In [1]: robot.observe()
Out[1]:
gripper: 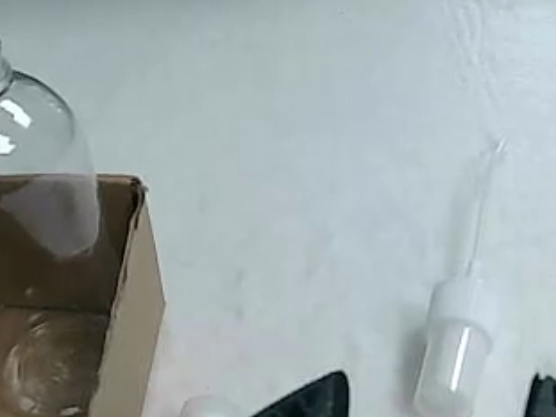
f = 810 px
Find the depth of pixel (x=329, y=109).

0.374 metres

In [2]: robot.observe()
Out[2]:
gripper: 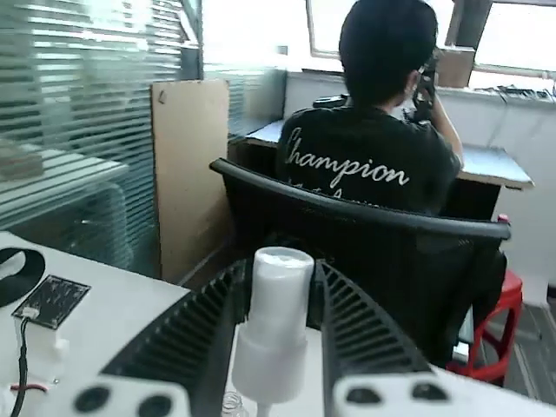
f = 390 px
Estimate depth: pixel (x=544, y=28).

1.776 metres

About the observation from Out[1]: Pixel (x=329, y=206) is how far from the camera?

0.322 metres

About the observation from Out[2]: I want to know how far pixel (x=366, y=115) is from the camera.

0.787 metres

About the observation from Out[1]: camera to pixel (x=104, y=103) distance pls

0.386 metres

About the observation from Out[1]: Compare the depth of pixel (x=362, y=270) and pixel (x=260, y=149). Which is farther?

Pixel (x=260, y=149)

